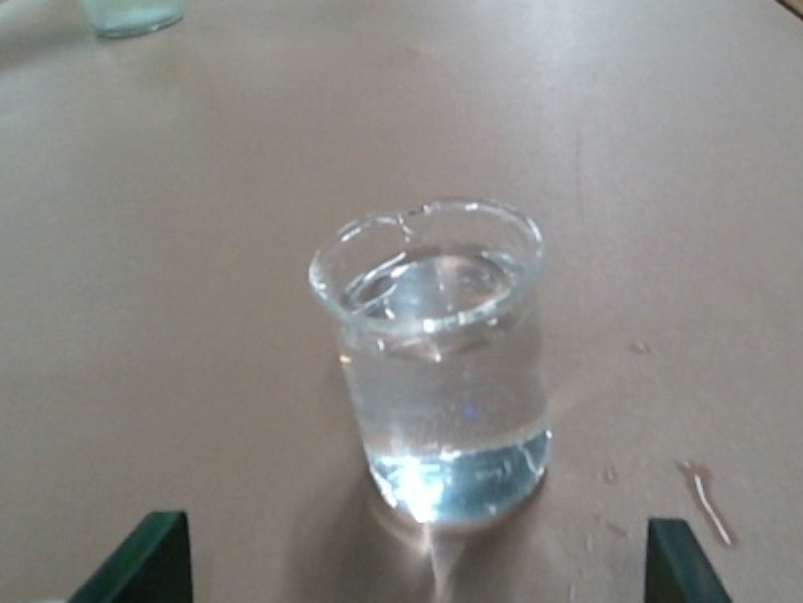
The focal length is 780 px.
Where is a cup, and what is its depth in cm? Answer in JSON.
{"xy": [428, 288], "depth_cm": 17.6}
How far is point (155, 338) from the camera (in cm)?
24.6
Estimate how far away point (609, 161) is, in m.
0.317
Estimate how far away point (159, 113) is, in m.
0.421
